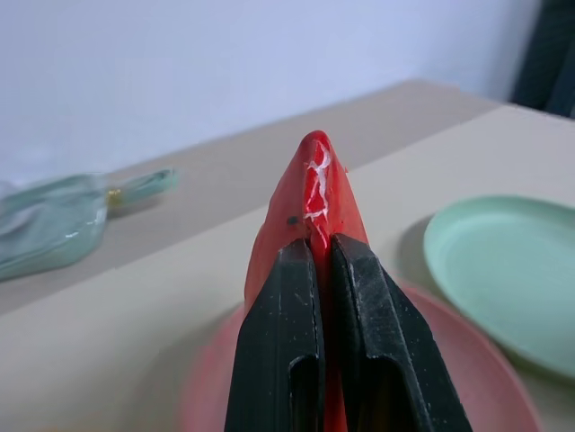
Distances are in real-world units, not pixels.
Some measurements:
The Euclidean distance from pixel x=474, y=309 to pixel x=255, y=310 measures 26.1 cm.
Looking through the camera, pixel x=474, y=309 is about 27.3 cm away.
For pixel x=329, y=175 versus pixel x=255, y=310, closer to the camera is pixel x=255, y=310.
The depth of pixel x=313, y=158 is 10.8 cm.
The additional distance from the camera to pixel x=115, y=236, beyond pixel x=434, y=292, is 9.9 cm.
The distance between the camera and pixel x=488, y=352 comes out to 22.5 cm.
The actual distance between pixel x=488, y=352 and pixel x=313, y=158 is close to 19.8 cm.
